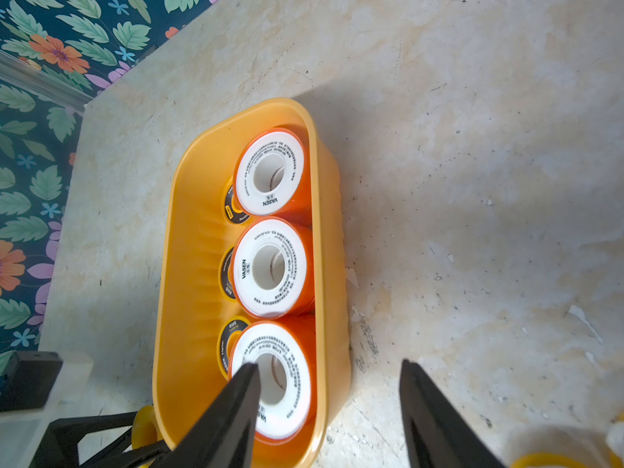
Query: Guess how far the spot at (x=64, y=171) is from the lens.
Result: About 61.2 cm.
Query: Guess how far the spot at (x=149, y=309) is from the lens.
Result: About 35.5 cm.
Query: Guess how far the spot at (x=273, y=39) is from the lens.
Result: About 32.0 cm.
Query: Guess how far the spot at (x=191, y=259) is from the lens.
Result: About 25.0 cm.
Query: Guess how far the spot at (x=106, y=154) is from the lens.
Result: About 51.9 cm.
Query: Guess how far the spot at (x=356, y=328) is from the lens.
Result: About 20.6 cm.
